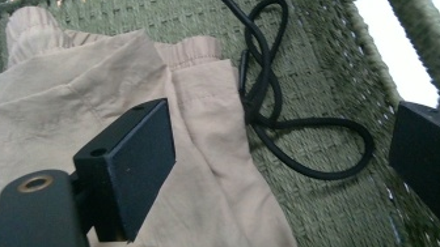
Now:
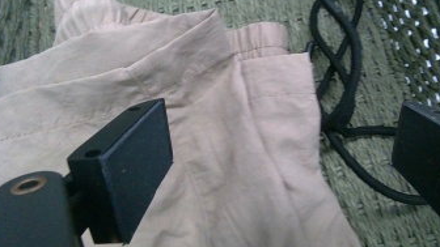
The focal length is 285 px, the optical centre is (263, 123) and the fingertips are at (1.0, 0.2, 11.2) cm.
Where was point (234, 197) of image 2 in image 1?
[170, 186]
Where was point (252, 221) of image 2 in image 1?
[187, 206]
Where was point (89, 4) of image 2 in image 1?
[34, 33]
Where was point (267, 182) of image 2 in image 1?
[196, 170]
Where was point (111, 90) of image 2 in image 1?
[57, 104]
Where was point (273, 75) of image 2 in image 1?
[200, 80]
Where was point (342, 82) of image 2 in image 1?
[270, 82]
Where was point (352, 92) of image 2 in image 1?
[279, 90]
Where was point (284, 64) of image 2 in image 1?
[210, 70]
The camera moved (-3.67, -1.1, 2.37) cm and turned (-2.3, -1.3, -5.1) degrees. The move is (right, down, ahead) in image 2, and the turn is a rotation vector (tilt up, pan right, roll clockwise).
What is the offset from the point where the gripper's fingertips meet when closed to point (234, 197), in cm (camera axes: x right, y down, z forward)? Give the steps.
Match in image 1: (170, 186)
Lens distortion: small
Corrected for the turn = (170, 186) rotated by (2.3, 1.3, 5.1) degrees = (173, 166)
Parallax in x = 173 − 234 = -61 px
Pixels from centre = 173 − 263 = -90 px
Depth = (focal length × move right − pixels from centre × move ahead) / parallax = (285 × (-3.67) − (-90) × 2.37) / (-61) = (-1045.95 − (-213.3)) / (-61) = -832.65 / (-61) = 13.7 cm
Right of the camera = (x − centre x) × depth / focal length = (234 − 263) × 13.7 / 285 = -1.4 cm
Down from the camera = (y − centre y) × depth / focal length = (197 − 123) × 13.7 / 285 = 3.6 cm
From the fingertips = (right, down, depth) − fingertips = (-1.4, 3.6, 13.7) − (1.0, 0.2, 11.2) = (-2.4, 3.4, 2.5) cm
Is that point where the fingertips would close? no
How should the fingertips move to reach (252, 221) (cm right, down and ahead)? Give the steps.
Match in image 1: (187, 206)
Lens distortion: small
Corrected for the turn = (187, 206) rotated by (2.3, 1.3, 5.1) degrees = (188, 187)
Parallax in x = 188 − 252 = -64 px
Pixels from centre = 188 − 263 = -75 px
Depth = (focal length × move right − pixels from centre × move ahead) / parallax = (285 × (-3.67) − (-75) × 2.37) / (-64) = (-1045.95 − (-177.75)) / (-64) = -868.2 / (-64) = 13.6 cm
Right of the camera = (x − centre x) × depth / focal length = (252 − 263) × 13.6 / 285 = -0.5 cm
Down from the camera = (y − centre y) × depth / focal length = (221 − 123) × 13.6 / 285 = 4.7 cm
From the fingertips = (right, down, depth) − fingertips = (-0.5, 4.7, 13.6) − (1.0, 0.2, 11.2) = (-1.5, 4.5, 2.4) cm
Is that point where the fingertips would close? no
